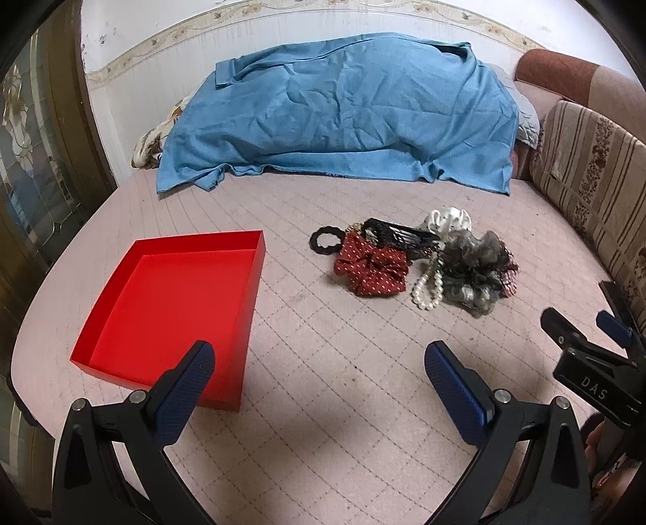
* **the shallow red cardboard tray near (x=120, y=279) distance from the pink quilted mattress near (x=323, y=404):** 34.1 centimeters
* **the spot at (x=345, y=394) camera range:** 20.9 centimeters
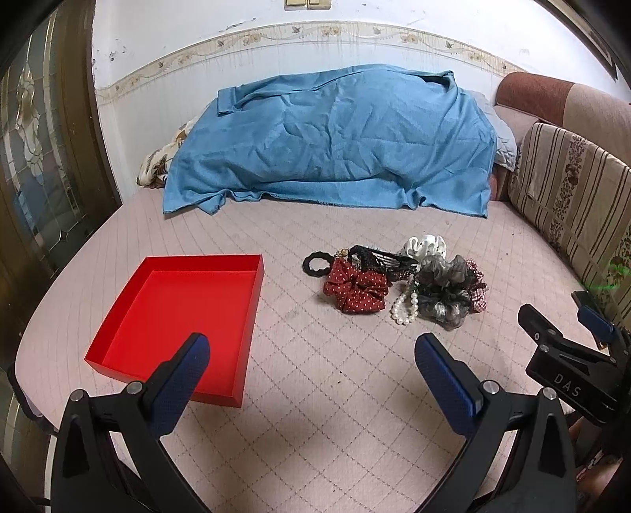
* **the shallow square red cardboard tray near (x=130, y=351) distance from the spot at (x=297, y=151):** 56.0 centimeters
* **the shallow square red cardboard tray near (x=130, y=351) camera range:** 25.8 centimeters
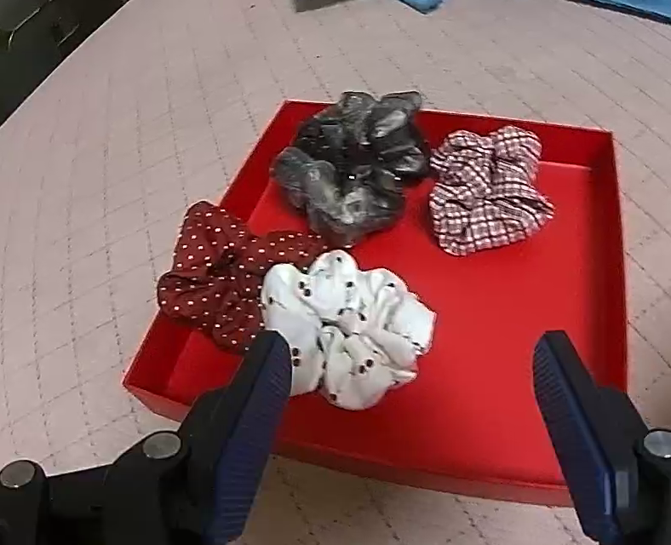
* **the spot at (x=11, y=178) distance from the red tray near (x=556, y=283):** 50.1 centimeters
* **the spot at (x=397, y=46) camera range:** 45.6 centimeters
